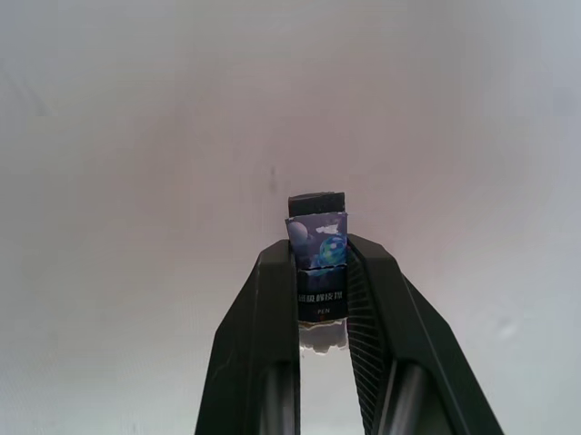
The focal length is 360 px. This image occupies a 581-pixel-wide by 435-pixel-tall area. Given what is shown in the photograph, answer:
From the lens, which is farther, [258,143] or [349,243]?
[258,143]

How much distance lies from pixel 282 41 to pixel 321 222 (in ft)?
0.205

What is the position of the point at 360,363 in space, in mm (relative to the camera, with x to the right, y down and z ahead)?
(14, 30, 74)

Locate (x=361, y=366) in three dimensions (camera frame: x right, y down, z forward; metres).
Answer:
(0.014, 0.030, 0.073)

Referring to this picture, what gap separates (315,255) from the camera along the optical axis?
89mm

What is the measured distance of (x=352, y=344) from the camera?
83 millimetres

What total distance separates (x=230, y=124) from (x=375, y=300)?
0.072 metres

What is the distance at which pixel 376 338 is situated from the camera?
0.211 ft

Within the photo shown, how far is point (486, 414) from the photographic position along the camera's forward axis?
5.5cm

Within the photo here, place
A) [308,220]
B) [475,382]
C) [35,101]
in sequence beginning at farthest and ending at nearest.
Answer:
[35,101]
[308,220]
[475,382]

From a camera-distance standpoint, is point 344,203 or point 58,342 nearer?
point 344,203

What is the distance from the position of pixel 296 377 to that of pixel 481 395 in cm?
3.0

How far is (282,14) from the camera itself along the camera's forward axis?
11.2 centimetres

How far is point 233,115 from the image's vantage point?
0.112 m

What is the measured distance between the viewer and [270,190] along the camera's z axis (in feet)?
0.373

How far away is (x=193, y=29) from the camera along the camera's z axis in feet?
0.360

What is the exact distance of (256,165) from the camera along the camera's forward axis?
0.114 metres

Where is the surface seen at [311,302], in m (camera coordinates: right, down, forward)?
(0.005, 0.022, 0.091)

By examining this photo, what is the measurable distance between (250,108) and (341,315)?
0.068 m

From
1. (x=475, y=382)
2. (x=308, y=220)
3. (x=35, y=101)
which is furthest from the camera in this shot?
(x=35, y=101)
